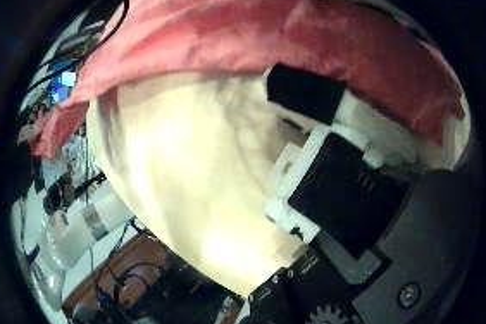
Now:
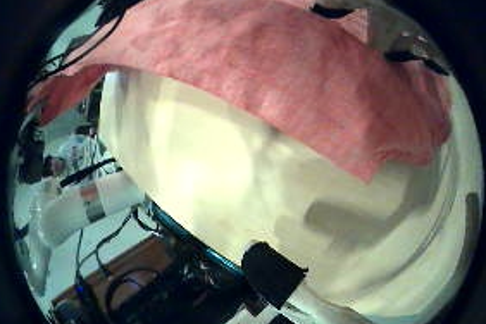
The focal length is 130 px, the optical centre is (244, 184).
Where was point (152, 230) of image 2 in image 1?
[146, 233]
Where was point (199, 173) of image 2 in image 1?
[173, 226]
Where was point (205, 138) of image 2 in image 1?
[171, 209]
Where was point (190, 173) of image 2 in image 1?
[167, 223]
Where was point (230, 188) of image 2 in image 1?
[194, 242]
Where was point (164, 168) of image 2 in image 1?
[149, 211]
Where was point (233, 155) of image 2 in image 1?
[191, 227]
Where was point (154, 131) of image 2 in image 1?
[134, 182]
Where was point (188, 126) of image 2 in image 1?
[158, 195]
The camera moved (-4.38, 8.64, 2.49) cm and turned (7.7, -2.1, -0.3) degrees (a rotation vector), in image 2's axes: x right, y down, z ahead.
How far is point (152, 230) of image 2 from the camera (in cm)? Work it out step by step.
Same point in image 1: (146, 233)
Lens distortion: too large to triangulate
Estimated depth ≈ 34.6 cm
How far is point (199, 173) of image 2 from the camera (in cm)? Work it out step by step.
Same point in image 1: (173, 226)
Lens distortion: too large to triangulate
Estimated depth ≈ 12.4 cm
